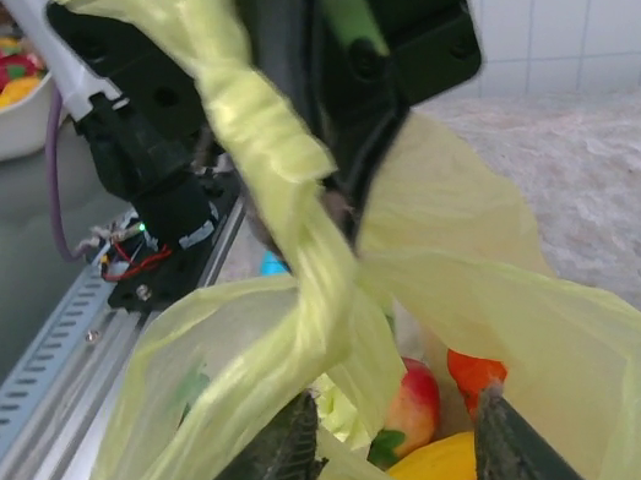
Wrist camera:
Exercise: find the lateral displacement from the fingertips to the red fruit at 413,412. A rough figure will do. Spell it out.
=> one centimetre right
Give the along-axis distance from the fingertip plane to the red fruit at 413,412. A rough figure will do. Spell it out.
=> twelve centimetres
